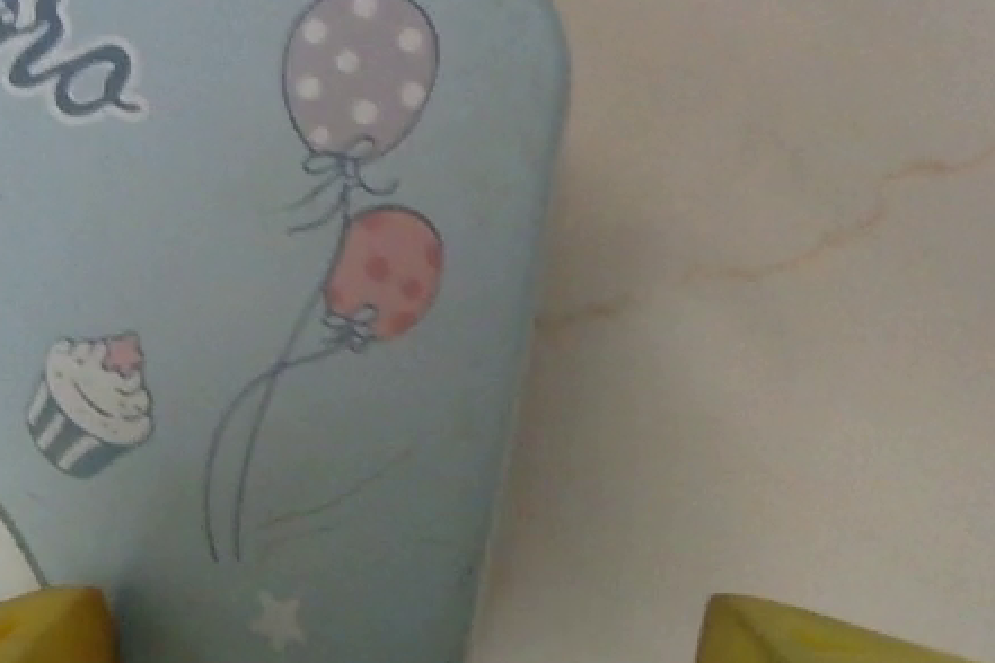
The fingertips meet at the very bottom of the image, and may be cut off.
measured fingertip distance to the light-blue cartoon-printed metal tin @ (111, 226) (cm):
5.3
